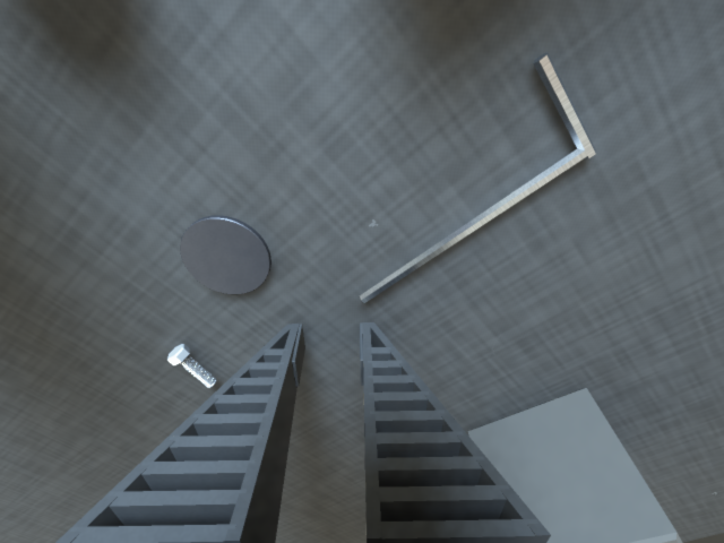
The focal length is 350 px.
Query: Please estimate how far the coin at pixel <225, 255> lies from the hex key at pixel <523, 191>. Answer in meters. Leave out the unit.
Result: 0.081
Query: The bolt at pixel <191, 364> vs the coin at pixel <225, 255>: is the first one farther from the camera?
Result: Yep
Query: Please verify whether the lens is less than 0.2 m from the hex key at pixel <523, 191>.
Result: Yep
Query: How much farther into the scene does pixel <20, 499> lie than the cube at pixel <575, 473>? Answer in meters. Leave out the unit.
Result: 0.075
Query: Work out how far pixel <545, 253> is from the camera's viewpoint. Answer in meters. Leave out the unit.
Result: 0.101
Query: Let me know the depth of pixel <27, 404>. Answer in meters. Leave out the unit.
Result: 0.143
